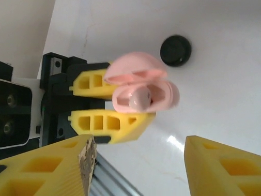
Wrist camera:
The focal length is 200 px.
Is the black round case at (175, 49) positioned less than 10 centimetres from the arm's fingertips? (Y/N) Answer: N
